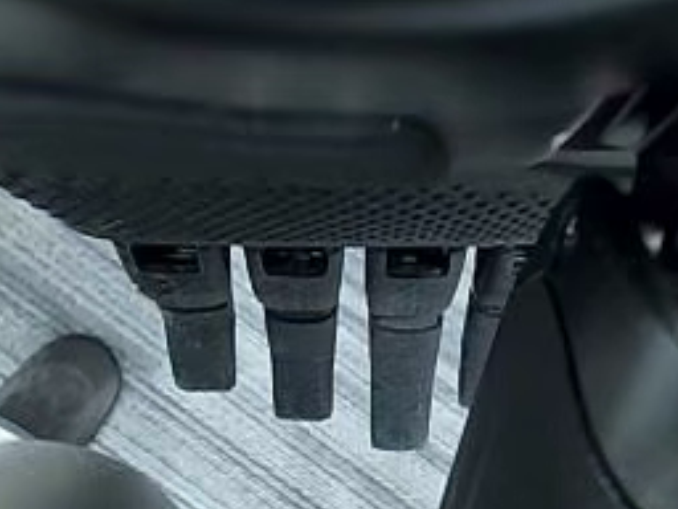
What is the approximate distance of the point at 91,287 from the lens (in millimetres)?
586

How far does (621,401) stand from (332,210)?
0.136 feet

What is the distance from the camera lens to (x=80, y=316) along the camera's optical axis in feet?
1.910

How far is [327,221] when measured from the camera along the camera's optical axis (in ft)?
0.294

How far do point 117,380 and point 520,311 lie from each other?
54.0 cm

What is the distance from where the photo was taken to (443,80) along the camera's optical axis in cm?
5.4

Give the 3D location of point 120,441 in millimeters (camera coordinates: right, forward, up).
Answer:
(-158, 573, -135)

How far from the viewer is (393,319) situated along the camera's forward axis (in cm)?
15.5

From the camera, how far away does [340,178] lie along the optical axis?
67 millimetres

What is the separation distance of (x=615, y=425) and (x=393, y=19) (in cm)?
3.0

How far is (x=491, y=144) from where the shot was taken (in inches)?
2.41

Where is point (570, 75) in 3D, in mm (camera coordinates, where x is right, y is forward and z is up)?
(15, 54, 11)

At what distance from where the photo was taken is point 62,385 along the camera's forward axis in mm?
529

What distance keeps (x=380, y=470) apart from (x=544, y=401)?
0.566 m

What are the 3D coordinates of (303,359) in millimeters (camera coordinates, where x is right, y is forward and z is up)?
(-8, 172, -23)

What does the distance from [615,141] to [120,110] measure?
0.036 meters

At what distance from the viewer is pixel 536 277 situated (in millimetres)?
63

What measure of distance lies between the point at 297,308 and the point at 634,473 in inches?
4.10
